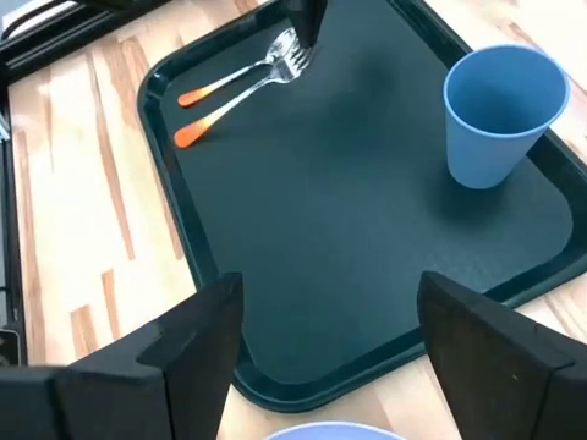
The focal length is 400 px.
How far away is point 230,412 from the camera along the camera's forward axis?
0.353 meters

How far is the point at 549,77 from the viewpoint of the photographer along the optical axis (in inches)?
11.47

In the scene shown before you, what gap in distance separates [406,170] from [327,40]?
0.219 m

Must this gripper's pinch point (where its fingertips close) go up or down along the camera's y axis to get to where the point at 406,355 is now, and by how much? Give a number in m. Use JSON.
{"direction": "down", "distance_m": 0.090}

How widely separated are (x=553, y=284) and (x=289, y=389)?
23.4cm

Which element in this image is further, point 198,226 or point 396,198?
point 198,226

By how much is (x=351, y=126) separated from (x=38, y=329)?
0.423 meters

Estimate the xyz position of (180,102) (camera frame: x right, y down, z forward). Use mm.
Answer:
(-152, -159, 533)

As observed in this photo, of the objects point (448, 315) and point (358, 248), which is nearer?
point (448, 315)

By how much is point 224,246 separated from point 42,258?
248 millimetres

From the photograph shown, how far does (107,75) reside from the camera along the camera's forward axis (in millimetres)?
605

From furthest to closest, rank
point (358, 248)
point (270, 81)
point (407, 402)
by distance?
point (270, 81) → point (358, 248) → point (407, 402)

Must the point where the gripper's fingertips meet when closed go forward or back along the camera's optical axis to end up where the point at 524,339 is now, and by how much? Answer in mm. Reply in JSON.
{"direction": "back", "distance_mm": 42}

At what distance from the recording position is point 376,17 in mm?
504

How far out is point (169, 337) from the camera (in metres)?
0.066

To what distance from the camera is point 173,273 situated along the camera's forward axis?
42.9 centimetres

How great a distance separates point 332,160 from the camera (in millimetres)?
433

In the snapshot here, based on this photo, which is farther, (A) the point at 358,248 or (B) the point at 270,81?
(B) the point at 270,81

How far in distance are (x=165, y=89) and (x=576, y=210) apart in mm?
505

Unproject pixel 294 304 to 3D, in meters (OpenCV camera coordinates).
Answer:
(0.001, 0.081, 0.379)

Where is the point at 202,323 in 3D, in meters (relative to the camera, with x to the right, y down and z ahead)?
(-0.017, 0.019, 0.072)

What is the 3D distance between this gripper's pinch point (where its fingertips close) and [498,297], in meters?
0.271

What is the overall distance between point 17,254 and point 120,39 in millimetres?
368

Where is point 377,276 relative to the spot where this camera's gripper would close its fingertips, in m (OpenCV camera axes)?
(0.067, 0.034, 0.260)

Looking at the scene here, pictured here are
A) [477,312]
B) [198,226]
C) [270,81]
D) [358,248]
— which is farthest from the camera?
[270,81]

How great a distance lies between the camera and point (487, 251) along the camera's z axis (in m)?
0.352

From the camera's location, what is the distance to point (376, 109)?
446mm
